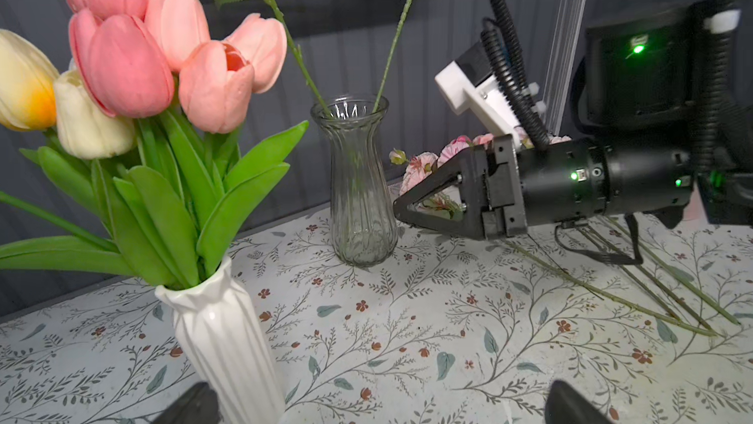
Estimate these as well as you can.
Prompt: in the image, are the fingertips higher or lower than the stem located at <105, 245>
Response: In the image, the fingertips appear lower than the stem located at <105, 245>.

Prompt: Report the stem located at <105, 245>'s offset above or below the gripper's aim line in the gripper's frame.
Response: The gripper should go 2.5 centimetres down.

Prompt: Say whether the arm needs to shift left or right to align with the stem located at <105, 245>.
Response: Left for the stem located at <105, 245>.

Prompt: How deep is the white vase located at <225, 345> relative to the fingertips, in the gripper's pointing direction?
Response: Around 11.9 centimetres forward.

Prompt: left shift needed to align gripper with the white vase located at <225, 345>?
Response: Yes

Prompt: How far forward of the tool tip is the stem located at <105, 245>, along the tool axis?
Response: The stem located at <105, 245> is 11.1 centimetres ahead.

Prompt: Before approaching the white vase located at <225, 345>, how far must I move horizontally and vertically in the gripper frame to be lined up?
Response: Go 11.4 centimetres left and 11.4 centimetres down.

